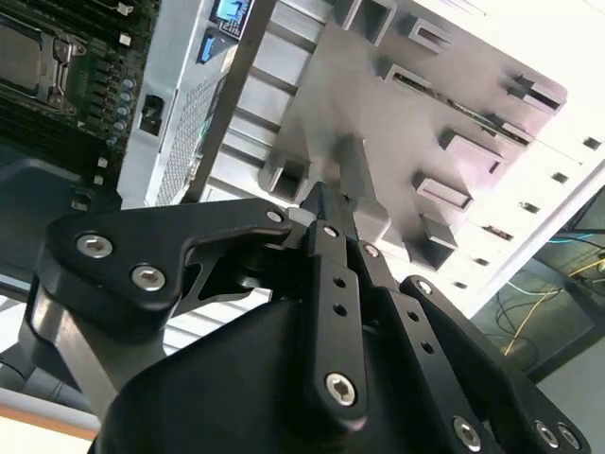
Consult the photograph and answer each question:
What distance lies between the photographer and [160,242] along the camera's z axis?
85 millimetres

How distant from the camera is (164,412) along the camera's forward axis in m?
0.055

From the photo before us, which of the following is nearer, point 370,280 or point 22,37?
point 370,280

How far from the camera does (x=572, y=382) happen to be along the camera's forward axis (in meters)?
1.584

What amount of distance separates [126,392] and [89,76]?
340mm

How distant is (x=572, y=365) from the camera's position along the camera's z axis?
5.289 ft

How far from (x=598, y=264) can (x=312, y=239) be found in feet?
5.439

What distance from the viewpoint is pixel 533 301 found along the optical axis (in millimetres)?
1504

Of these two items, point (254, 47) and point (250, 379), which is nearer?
point (250, 379)

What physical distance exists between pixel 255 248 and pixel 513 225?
0.382 metres

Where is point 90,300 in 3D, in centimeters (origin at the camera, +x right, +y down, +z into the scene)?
(-3.9, 1.4, 6.9)

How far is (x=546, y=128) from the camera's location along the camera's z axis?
13.69 inches

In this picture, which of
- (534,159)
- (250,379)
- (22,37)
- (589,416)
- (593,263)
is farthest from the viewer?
(589,416)

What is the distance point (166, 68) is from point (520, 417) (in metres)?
0.182

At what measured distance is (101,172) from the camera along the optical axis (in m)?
0.356

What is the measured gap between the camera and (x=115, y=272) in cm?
7.2

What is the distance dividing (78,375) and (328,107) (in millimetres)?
307

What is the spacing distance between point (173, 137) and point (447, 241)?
272 millimetres

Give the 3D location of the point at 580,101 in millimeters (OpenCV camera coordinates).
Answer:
(253, -111, 334)

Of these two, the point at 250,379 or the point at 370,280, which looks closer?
the point at 250,379

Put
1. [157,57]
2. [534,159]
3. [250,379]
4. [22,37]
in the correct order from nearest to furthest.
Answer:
[250,379], [157,57], [22,37], [534,159]

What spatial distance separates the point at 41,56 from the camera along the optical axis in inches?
12.09

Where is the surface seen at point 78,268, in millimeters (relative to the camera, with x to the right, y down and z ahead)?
(-41, 8, 69)
